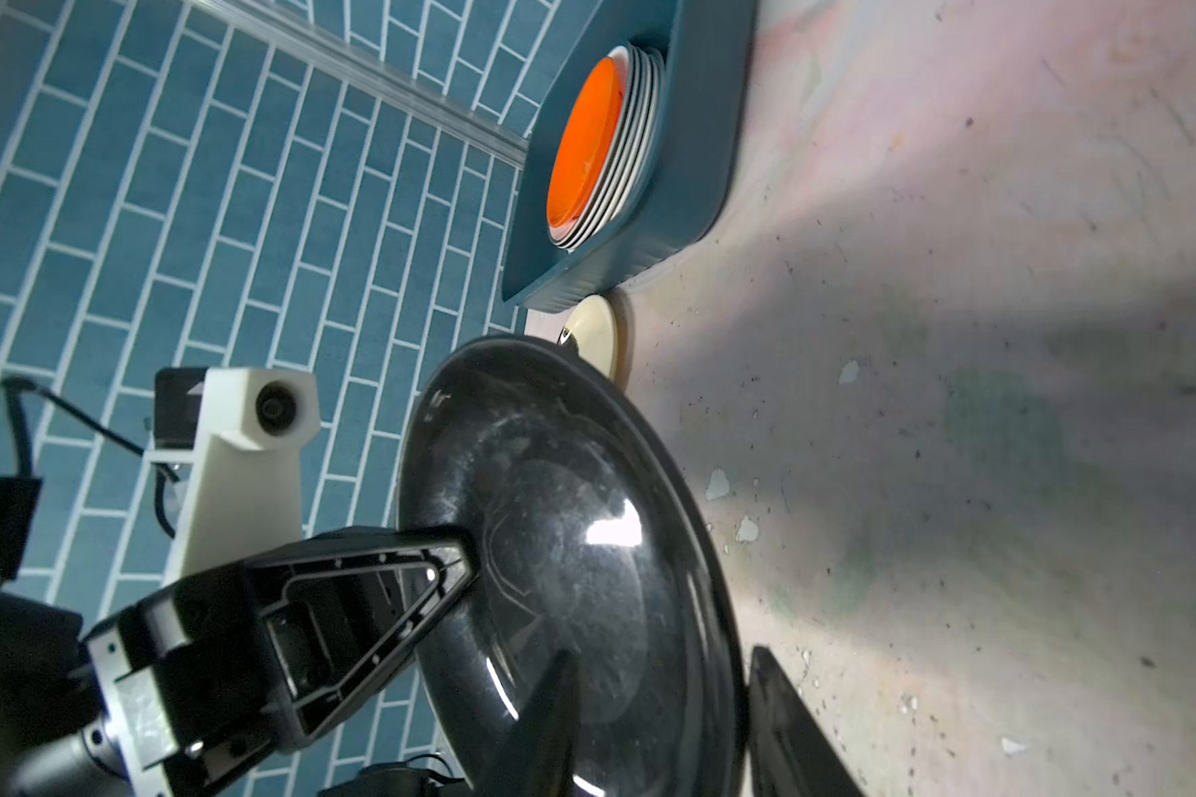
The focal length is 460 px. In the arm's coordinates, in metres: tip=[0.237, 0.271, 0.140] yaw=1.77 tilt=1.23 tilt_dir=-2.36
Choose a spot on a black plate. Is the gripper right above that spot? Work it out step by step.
Black plate: pixel (534, 462)
Going straight down, the gripper lands at: (698, 669)
Gap right in the picture ≈ -0.047 m
Gap up in the picture ≈ 0.053 m
Picture right, in the arm's axes = (cos(yaw), sin(yaw)) = (cos(1.77), sin(1.77)) = (-0.198, 0.980)
Picture up, in the arm's axes = (-sin(yaw), cos(yaw)) = (-0.980, -0.198)
Move = gap right · picture right + gap up · picture up = -0.047 · (-0.198, 0.980) + 0.053 · (-0.980, -0.198) = (-0.043, -0.057) m
New position = tip + move = (0.237, 0.271) + (-0.043, -0.057) = (0.194, 0.214) m
Distance to move = √((-0.043)² + (-0.057)²) = 0.071 m
Lined up (within 0.02 m)? 0.071 ≥ 0.02, so no
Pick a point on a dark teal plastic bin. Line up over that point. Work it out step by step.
Dark teal plastic bin: pixel (682, 19)
Going straight down, the gripper lands at: (698, 669)
Gap right in the picture ≈ -0.031 m
Gap up in the picture ≈ 0.322 m
Picture right, in the arm's axes = (cos(yaw), sin(yaw)) = (cos(1.77), sin(1.77)) = (-0.198, 0.980)
Picture up, in the arm's axes = (-sin(yaw), cos(yaw)) = (-0.980, -0.198)
Move = gap right · picture right + gap up · picture up = -0.031 · (-0.198, 0.980) + 0.322 · (-0.980, -0.198) = (-0.309, -0.094) m
New position = tip + move = (0.237, 0.271) + (-0.309, -0.094) = (-0.072, 0.177) m
Distance to move = √((-0.309)² + (-0.094)²) = 0.323 m
Lined up to begin with (within 0.02 m)? 0.323 ≥ 0.02, so no
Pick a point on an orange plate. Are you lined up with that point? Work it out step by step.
Orange plate: pixel (601, 101)
Going straight down, the gripper lands at: (698, 669)
Gap right in the picture ≈ -0.153 m
Gap up in the picture ≈ 0.414 m
Picture right, in the arm's axes = (cos(yaw), sin(yaw)) = (cos(1.77), sin(1.77)) = (-0.198, 0.980)
Picture up, in the arm's axes = (-sin(yaw), cos(yaw)) = (-0.980, -0.198)
Move = gap right · picture right + gap up · picture up = -0.153 · (-0.198, 0.980) + 0.414 · (-0.980, -0.198) = (-0.375, -0.232) m
New position = tip + move = (0.237, 0.271) + (-0.375, -0.232) = (-0.138, 0.039) m
Distance to move = √((-0.375)² + (-0.232)²) = 0.441 m
Lined up (within 0.02 m)? 0.441 ≥ 0.02, so no
